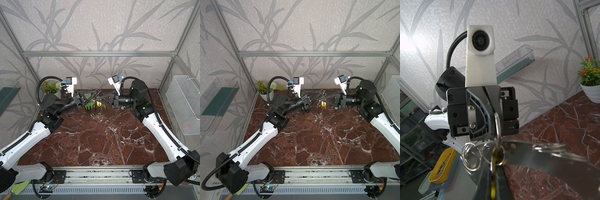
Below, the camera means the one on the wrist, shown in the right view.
Determine whether the surface at (429, 81) is positioned at a distance of less than 64 inches from the camera. Answer: Yes.
Determine whether the surface at (404, 24) is positioned at a distance of less than 43 inches from the camera. Answer: Yes.
Determine whether the surface at (536, 80) is positioned at a distance of less than 20 inches from the camera. Answer: No.
Determine whether the surface at (432, 41) is positioned at a distance of less than 14 inches from the camera. Answer: No.
